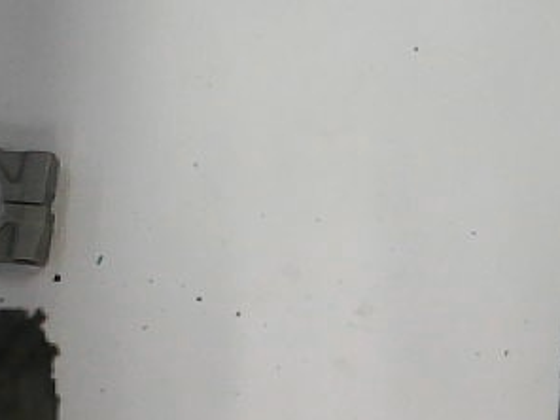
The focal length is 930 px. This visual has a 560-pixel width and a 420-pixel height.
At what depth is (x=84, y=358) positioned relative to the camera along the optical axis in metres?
0.309

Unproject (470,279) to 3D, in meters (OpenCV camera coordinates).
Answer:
(0.065, 0.023, 0.317)

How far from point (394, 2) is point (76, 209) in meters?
0.140

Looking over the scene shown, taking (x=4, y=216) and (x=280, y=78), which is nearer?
(x=4, y=216)

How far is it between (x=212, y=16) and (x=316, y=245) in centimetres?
9.6

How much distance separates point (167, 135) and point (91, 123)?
27 mm

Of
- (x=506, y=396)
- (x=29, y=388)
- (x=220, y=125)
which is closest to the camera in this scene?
(x=29, y=388)

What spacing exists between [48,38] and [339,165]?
11.7cm

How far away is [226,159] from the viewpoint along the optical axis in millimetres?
328

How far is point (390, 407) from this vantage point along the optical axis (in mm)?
306

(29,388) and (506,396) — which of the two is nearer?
(29,388)

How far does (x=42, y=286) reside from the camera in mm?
315

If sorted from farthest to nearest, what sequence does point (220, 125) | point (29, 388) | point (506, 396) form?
1. point (220, 125)
2. point (506, 396)
3. point (29, 388)

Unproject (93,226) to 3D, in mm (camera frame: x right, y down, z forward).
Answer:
(-64, 5, 321)

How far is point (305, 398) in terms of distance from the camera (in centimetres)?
30.6

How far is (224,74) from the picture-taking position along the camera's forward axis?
0.337 m

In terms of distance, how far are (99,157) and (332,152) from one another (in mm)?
82

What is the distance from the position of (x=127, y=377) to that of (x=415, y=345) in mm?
95

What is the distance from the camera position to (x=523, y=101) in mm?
335

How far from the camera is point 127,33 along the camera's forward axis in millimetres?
341

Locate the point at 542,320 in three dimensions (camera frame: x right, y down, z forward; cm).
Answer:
(8.8, 3.7, 31.3)

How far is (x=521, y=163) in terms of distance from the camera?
1.077 feet
